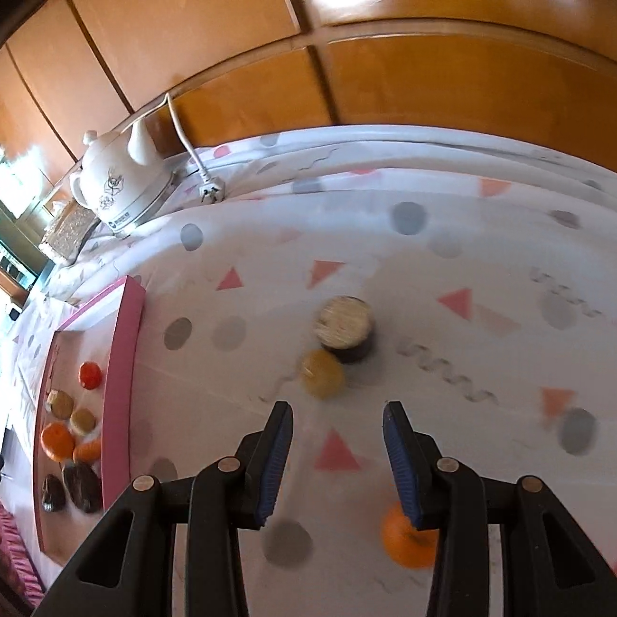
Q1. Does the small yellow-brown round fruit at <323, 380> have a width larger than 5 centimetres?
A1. no

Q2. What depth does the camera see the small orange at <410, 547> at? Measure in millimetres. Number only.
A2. 101

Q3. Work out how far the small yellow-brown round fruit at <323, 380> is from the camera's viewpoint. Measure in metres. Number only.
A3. 0.163

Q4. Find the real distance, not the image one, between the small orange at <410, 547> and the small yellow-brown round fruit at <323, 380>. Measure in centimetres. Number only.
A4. 10.1

